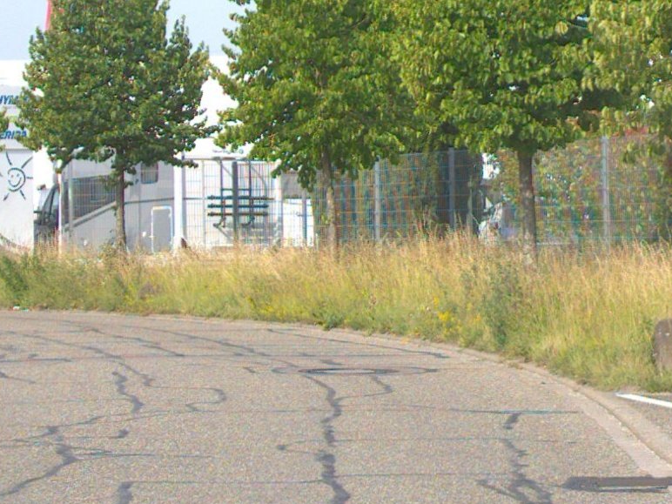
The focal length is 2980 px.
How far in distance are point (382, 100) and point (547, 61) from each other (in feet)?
27.1

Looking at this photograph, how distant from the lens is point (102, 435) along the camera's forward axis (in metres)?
18.7

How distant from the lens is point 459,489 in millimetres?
15238

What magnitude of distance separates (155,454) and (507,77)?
1290cm

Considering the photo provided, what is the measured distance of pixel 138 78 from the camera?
44776 millimetres

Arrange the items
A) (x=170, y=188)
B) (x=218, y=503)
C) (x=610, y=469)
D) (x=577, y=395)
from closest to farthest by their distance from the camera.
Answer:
(x=218, y=503) < (x=610, y=469) < (x=577, y=395) < (x=170, y=188)

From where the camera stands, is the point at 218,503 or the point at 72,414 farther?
the point at 72,414

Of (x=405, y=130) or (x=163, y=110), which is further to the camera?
(x=163, y=110)

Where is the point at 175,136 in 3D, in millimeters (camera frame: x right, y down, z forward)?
(-2410, -1724, 44858)

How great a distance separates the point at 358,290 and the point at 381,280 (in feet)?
1.08

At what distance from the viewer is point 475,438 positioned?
1850cm

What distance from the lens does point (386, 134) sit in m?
37.9

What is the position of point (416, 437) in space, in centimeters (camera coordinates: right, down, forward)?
(50, 114, 1850)

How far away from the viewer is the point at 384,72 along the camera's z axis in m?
37.9

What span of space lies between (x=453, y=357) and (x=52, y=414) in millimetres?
7291

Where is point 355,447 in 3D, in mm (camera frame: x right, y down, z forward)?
(117, 1164, 17870)

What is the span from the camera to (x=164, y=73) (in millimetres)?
45292

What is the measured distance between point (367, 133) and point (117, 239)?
34.9 feet

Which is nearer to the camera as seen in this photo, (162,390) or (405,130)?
(162,390)

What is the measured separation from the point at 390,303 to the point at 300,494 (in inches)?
745

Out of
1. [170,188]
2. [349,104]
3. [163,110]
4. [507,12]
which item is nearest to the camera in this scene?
[507,12]

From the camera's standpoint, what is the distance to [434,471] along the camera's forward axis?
16.3 m

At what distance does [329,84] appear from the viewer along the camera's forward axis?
37.4 m
